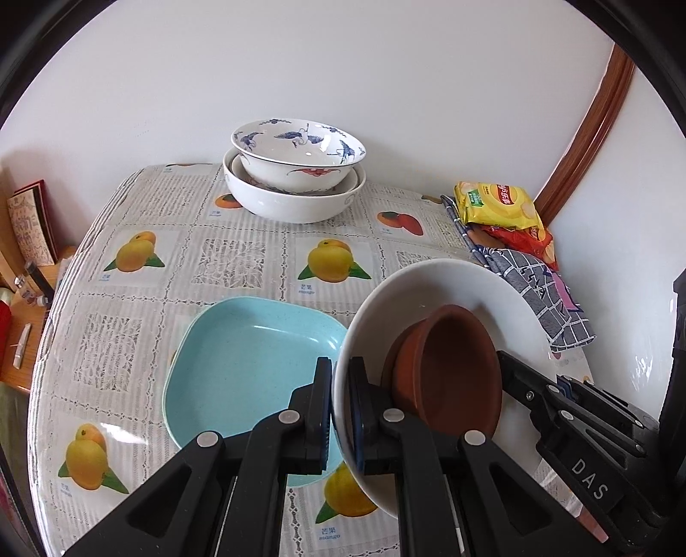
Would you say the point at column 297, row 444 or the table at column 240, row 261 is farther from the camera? table at column 240, row 261
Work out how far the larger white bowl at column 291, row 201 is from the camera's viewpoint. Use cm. 27
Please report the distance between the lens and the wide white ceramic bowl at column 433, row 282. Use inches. 5
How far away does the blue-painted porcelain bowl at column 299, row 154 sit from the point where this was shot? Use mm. 373
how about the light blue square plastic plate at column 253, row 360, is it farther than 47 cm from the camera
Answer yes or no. no
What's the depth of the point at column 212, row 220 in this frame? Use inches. 12
